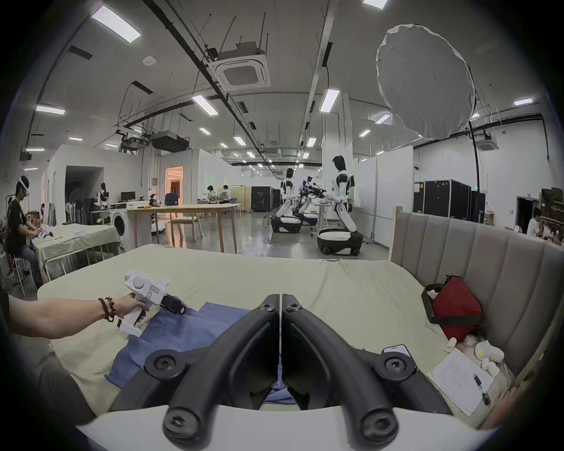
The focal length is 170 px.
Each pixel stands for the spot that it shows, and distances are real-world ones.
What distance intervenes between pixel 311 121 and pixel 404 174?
593.3cm

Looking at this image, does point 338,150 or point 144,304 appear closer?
point 144,304

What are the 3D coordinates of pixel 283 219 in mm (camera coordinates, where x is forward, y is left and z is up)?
(3867, -43, 140)

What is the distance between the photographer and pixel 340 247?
236.0 centimetres

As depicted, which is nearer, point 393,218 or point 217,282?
point 217,282

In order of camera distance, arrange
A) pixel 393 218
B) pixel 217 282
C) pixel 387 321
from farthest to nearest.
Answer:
pixel 393 218
pixel 217 282
pixel 387 321

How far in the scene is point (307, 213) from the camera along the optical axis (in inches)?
197.51

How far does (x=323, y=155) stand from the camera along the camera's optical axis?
5.83 meters

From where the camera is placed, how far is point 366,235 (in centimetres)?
334.1

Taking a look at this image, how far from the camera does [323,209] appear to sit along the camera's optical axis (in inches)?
166.15

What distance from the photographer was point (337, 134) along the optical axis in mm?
5349

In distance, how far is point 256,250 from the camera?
276.0 cm

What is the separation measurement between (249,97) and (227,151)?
310.4cm

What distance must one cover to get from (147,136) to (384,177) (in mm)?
8372

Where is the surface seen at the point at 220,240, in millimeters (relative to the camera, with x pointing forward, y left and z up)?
(1957, 757, -186)

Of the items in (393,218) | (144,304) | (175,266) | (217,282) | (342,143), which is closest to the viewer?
(144,304)

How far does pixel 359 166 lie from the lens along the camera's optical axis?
3.56 meters

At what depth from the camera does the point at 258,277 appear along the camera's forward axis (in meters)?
0.80

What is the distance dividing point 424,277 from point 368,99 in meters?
7.41

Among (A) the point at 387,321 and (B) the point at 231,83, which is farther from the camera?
(B) the point at 231,83

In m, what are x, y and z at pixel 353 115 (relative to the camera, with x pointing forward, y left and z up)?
(5.967, -3.213, 4.940)

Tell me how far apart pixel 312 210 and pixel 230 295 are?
4811mm

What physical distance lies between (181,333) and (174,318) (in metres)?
0.08
